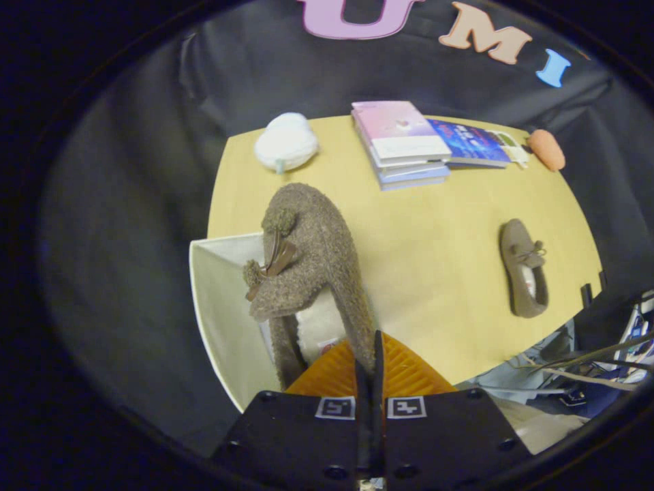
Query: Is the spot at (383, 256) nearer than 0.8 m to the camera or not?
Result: Yes.
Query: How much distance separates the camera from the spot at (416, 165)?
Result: 0.396 m.
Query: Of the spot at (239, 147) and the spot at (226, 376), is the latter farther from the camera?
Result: No.
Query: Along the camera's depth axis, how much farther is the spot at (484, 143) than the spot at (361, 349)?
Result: 0.335 m.
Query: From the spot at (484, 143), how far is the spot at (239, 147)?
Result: 0.679 m.
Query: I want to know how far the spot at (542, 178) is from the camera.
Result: 0.450 m.
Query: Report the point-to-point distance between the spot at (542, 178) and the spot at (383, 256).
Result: 0.674 m.
